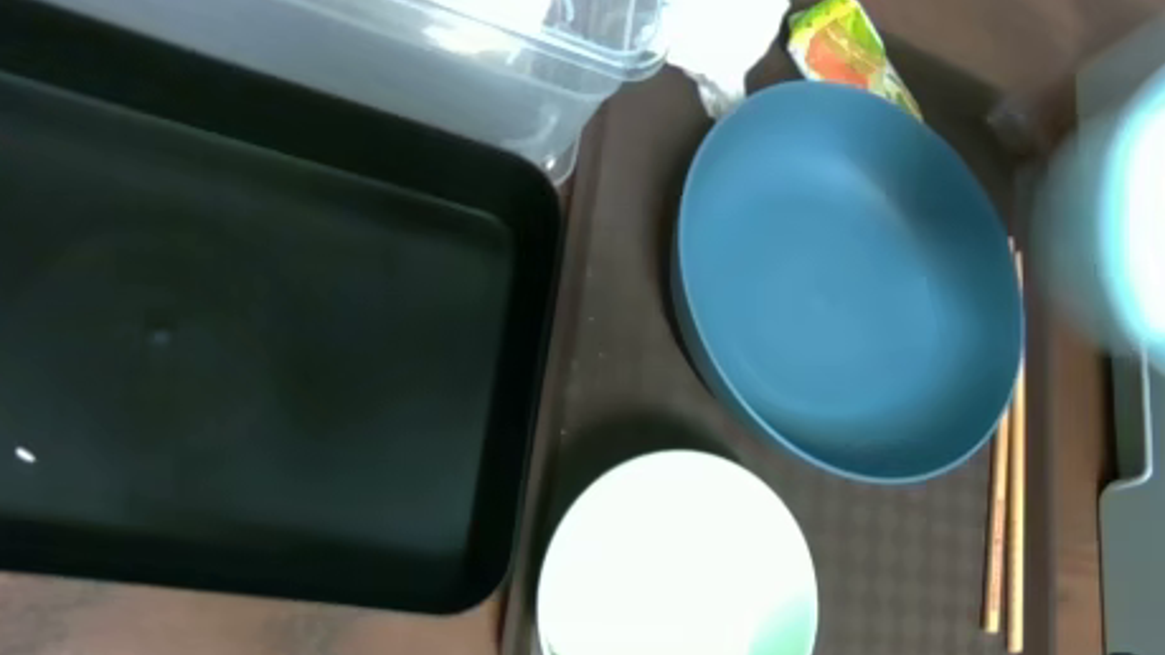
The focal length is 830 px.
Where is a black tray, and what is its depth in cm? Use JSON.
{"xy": [217, 272], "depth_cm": 31.5}
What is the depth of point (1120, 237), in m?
0.284
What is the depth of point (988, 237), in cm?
43.9
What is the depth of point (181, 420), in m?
0.300
